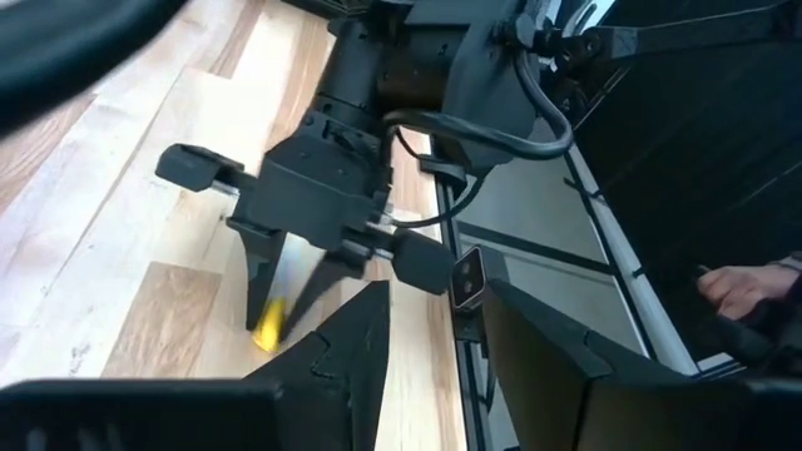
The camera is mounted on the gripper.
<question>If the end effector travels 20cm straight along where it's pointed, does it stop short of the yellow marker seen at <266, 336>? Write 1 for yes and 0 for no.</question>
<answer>0</answer>
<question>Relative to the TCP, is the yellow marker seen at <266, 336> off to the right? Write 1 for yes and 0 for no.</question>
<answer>0</answer>
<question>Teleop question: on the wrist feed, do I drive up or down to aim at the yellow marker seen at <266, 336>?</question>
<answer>down</answer>
